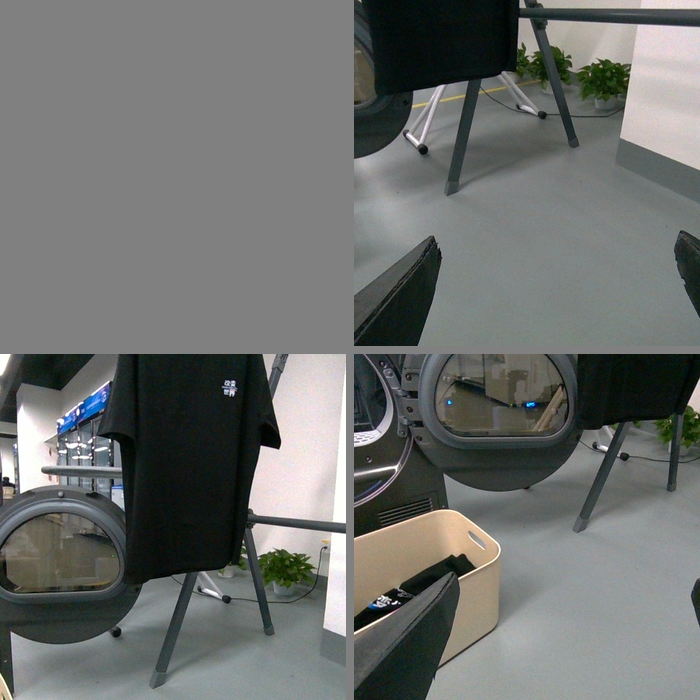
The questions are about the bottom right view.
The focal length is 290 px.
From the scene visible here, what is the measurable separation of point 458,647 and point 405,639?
0.60m

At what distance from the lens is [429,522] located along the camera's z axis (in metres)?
0.72

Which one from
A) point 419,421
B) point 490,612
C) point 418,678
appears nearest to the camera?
point 418,678

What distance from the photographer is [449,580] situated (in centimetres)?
9.5

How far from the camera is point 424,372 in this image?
0.68 metres

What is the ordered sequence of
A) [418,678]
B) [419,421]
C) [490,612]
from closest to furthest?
[418,678]
[490,612]
[419,421]

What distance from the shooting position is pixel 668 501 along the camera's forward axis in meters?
1.40

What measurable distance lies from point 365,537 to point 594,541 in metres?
0.76

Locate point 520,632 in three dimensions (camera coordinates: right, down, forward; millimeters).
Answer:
(-17, 265, 721)

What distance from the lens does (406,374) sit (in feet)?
2.23

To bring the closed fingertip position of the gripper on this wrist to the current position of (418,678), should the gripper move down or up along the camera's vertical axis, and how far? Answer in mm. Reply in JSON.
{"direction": "down", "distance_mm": 22}

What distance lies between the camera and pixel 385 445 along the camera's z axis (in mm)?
769

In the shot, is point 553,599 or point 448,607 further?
point 553,599

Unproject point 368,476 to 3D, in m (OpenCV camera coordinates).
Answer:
(-0.407, -0.131, 0.768)

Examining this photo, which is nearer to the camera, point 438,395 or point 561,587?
point 438,395

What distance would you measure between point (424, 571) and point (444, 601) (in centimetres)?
69.0

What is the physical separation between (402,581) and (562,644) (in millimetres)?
418

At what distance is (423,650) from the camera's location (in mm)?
79

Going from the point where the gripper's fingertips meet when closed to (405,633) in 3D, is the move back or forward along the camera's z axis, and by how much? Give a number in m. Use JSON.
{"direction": "back", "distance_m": 0.030}

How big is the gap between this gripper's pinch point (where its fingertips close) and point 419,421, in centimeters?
76.7

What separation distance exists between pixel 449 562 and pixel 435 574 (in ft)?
0.15

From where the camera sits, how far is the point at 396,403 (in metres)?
0.72

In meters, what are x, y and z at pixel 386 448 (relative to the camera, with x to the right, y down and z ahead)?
(-0.363, -0.205, 0.771)

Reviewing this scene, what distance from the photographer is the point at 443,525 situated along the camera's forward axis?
0.73 metres

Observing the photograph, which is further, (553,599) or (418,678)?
(553,599)

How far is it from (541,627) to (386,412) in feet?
2.21

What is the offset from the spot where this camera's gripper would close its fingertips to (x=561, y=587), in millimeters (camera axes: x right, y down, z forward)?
(87, 165, 767)
